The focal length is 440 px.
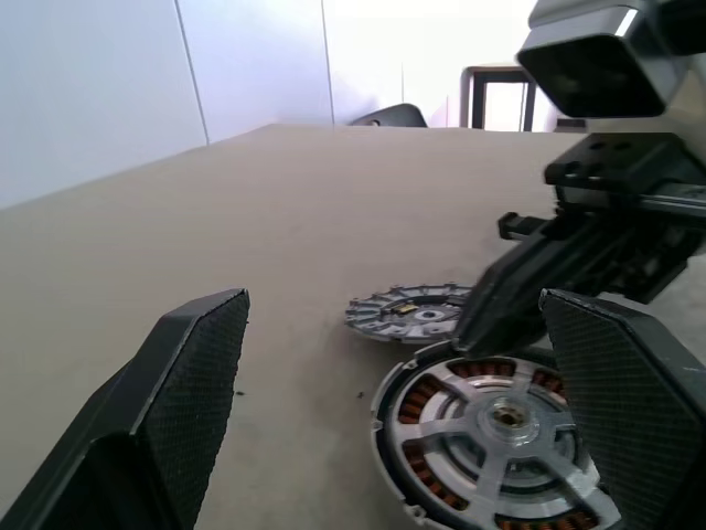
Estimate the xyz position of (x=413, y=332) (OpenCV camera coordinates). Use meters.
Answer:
(0.029, 0.030, 0.207)

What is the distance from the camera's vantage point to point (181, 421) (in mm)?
67

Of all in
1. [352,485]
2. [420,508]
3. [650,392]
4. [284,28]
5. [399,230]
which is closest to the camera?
[650,392]

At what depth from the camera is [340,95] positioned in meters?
1.033

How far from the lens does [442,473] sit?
0.132 meters

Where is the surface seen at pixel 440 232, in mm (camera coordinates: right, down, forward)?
(70, -30, 346)

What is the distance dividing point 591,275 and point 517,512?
0.084m

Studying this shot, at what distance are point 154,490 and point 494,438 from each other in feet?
0.364

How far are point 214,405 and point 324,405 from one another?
4.68 inches

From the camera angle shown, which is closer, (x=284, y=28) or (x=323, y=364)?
(x=323, y=364)

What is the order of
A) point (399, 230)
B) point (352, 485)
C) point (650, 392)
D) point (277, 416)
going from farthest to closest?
point (399, 230)
point (277, 416)
point (352, 485)
point (650, 392)

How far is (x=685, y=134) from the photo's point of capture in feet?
0.490

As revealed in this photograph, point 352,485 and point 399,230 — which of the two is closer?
point 352,485

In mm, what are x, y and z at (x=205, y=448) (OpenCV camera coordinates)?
(-26, 31, 75)

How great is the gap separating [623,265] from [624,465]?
0.343 ft

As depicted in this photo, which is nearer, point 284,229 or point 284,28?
point 284,229

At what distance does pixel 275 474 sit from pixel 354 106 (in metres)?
1.048

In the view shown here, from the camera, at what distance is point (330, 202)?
1.409 feet

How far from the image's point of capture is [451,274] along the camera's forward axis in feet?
0.934

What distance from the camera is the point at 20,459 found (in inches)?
7.06

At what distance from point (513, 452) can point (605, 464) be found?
0.201 ft

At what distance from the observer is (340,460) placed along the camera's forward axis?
0.547 feet

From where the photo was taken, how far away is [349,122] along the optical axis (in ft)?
3.546
